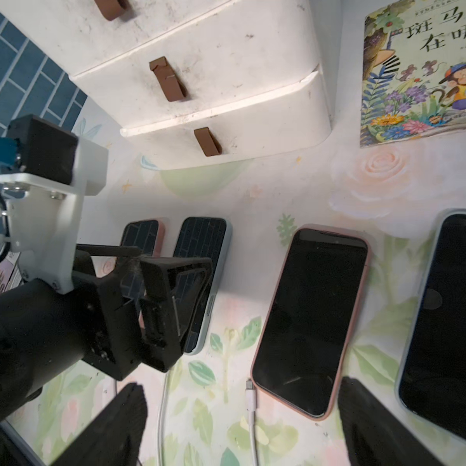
(1) Say whether the pink-cased phone near (310,319) is left of the gripper.
Solution: No.
(2) How much more must the gripper move forward for its fingers to be level with the pink-cased phone near (310,319)? Tell me briefly.
Solution: Still 121 mm.
